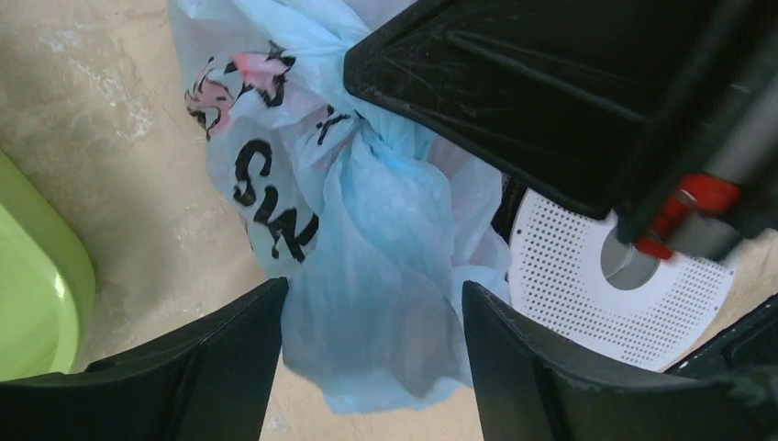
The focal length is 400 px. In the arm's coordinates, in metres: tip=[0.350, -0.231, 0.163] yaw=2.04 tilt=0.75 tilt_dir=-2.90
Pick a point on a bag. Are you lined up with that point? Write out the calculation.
Bag: at (365, 199)
Spot straight below the gripper: (373, 288)
Gap right in the image: about -0.006 m
Gap up in the image: about 0.034 m
Image right, in the arm's axes = (cos(yaw), sin(yaw)) = (cos(2.04), sin(2.04)) = (-0.452, 0.892)
Image up, in the arm's axes = (-sin(yaw), cos(yaw)) = (-0.892, -0.452)
Move = gap right * image right + gap up * image up = -0.006 * (-0.452, 0.892) + 0.034 * (-0.892, -0.452) = (-0.028, -0.021) m
Target = tip + move = (0.350, -0.231) + (-0.028, -0.021) = (0.322, -0.252) m
Distance to move = sqrt((-0.028)^2 + (-0.021)^2) = 0.035 m
Lined up (within 0.02 m)? 0.035 >= 0.02, so no
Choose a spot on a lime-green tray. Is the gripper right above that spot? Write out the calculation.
Lime-green tray: at (47, 275)
Spot straight below the gripper: (373, 288)
Gap right in the image: about -0.143 m
Gap up in the image: about -0.005 m, ignoring height (the point only appears above the landing spot because of the viewpoint)
Image right, in the arm's axes = (cos(yaw), sin(yaw)) = (cos(2.04), sin(2.04)) = (-0.452, 0.892)
Image up, in the arm's axes = (-sin(yaw), cos(yaw)) = (-0.892, -0.452)
Move = gap right * image right + gap up * image up = -0.143 * (-0.452, 0.892) + (-0.005) * (-0.892, -0.452) = (0.069, -0.125) m
Target = tip + move = (0.350, -0.231) + (0.069, -0.125) = (0.419, -0.356) m
Distance to move = sqrt(0.069^2 + (-0.125)^2) = 0.143 m
Lined up (within 0.02 m)? 0.143 >= 0.02, so no
